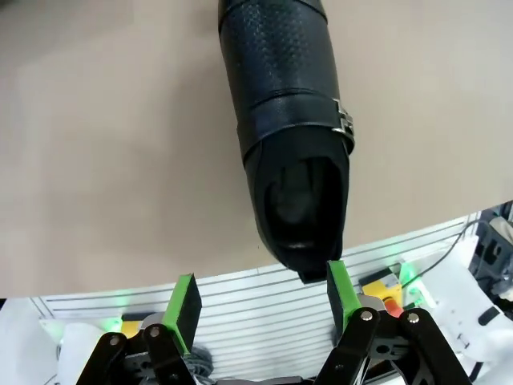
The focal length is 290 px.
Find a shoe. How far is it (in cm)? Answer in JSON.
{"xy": [288, 120], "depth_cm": 16.2}
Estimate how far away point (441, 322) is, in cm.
48.5
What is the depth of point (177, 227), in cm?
28.5
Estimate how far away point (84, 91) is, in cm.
20.9
